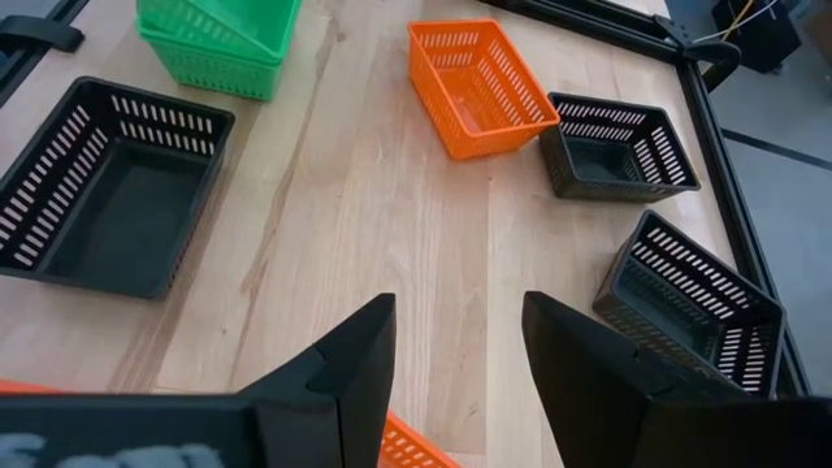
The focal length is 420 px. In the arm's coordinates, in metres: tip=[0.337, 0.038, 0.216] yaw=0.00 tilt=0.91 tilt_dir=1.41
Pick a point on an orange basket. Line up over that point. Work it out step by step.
Orange basket: at (408, 450)
Going straight down, the gripper lands at: (366, 418)
Offset right in the picture ≈ 0.025 m
Offset up in the picture ≈ -0.022 m
Picture right, in the arm's axes = (cos(yaw), sin(yaw)) = (cos(0.00), sin(0.00)) = (1.000, 0.000)
Picture up, in the arm's axes = (-sin(yaw), cos(yaw)) = (0.000, 1.000)
Move = offset right × picture right + offset up × picture up = 0.025 × (1.000, 0.000) + (-0.022) × (0.000, 1.000) = (0.025, -0.022) m
New position = tip + move = (0.337, 0.038) + (0.025, -0.022) = (0.362, 0.016) m
Distance to move = √(0.025² + (-0.022)²) = 0.033 m
Lined up to begin with (within 0.02 m)? 0.033 ≥ 0.02, so no
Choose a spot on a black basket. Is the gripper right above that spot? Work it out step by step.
Black basket: at (108, 181)
Going straight down, the gripper lands at: (366, 418)
Offset right in the picture ≈ -0.216 m
Offset up in the picture ≈ 0.162 m
Picture right, in the arm's axes = (cos(yaw), sin(yaw)) = (cos(0.00), sin(0.00)) = (1.000, 0.000)
Picture up, in the arm's axes = (-sin(yaw), cos(yaw)) = (0.000, 1.000)
Move = offset right × picture right + offset up × picture up = -0.216 × (1.000, 0.000) + 0.162 × (0.000, 1.000) = (-0.216, 0.162) m
New position = tip + move = (0.337, 0.038) + (-0.216, 0.162) = (0.121, 0.200) m
Distance to move = √((-0.216)² + 0.162²) = 0.270 m
Lined up (within 0.02 m)? 0.270 ≥ 0.02, so no
